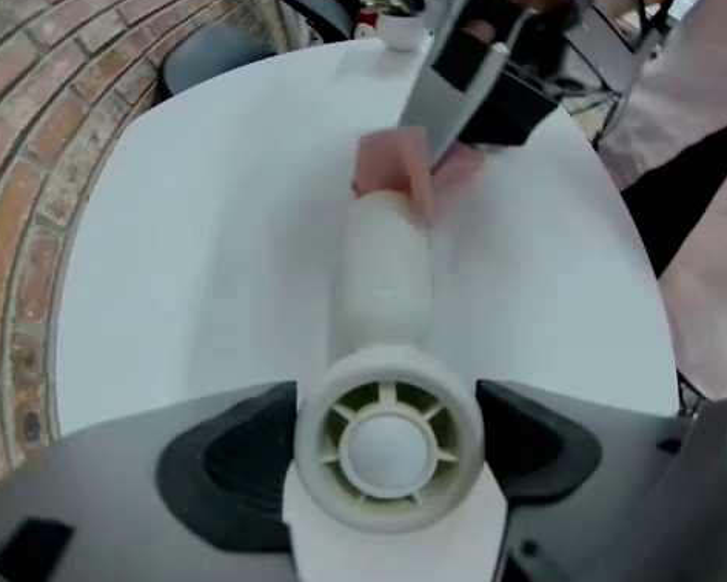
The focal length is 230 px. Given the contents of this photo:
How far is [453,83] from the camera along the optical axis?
0.07 m

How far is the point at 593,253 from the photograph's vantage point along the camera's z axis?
0.11m

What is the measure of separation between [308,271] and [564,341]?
0.511 ft

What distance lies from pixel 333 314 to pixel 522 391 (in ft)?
0.33

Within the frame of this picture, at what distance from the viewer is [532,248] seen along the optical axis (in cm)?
11.8

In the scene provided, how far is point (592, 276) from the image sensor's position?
0.355 ft

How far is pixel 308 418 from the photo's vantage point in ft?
0.29

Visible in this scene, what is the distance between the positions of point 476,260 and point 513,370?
0.211ft

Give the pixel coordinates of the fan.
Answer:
[385,285]

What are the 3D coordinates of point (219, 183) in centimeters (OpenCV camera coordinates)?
(-12.0, -8.5, 16.3)

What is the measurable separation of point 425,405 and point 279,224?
0.14 metres

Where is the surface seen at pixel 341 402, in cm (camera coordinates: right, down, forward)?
(-0.9, 4.5, 8.9)

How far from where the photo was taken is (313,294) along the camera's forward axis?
0.13 metres

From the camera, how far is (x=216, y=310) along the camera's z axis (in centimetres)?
13.8

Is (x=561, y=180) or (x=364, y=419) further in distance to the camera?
(x=561, y=180)

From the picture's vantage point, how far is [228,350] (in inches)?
5.15

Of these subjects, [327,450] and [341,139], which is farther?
[341,139]

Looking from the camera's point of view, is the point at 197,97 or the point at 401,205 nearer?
the point at 401,205
